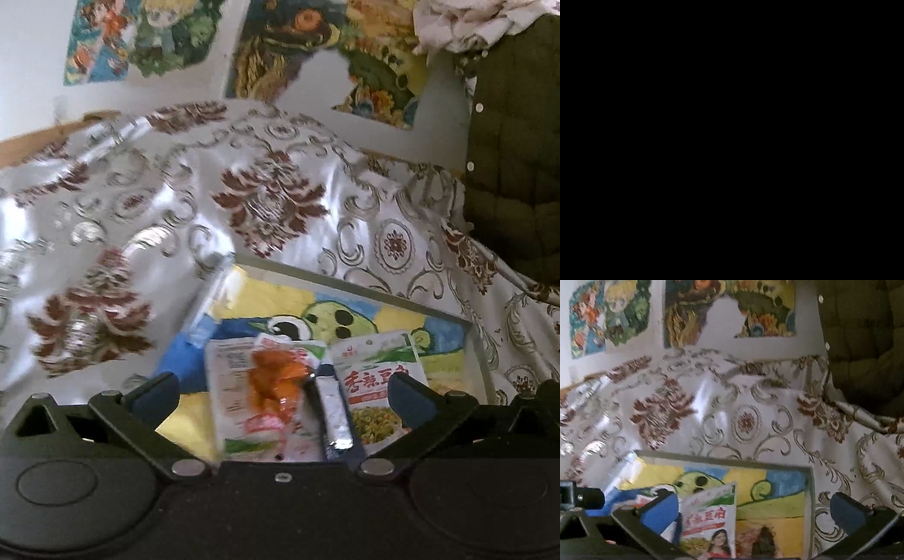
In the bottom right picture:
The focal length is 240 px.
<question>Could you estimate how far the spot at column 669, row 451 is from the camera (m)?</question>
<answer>Looks like 0.459 m.</answer>
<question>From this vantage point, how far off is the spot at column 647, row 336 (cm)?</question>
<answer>Looks like 92.9 cm.</answer>
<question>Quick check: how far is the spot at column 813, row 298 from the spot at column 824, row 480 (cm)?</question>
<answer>Best guess: 73.3 cm.</answer>
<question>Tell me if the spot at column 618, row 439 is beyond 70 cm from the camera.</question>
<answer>no</answer>
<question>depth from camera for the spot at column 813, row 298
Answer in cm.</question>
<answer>Somewhere near 80.3 cm.</answer>
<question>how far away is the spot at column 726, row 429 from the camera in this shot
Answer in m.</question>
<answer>Looks like 0.479 m.</answer>
